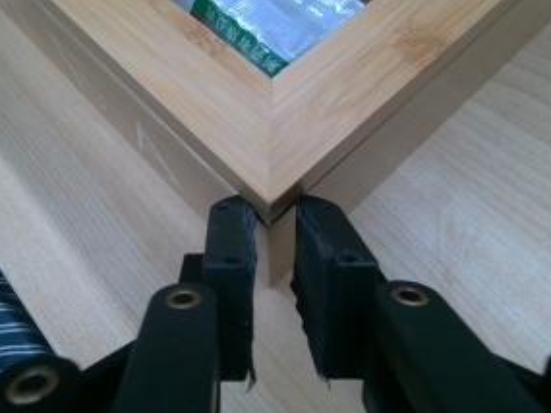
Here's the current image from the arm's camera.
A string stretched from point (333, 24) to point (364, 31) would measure 2.4 centimetres.
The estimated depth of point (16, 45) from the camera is 21.8 centimetres.
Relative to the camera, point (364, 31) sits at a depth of 10.7 centimetres.
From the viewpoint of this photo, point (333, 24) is 12.8 centimetres away.
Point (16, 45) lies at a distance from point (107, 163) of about 9.8 centimetres.
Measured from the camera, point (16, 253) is 17.3 centimetres away.
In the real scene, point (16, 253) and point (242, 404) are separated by 11.4 centimetres, point to point.
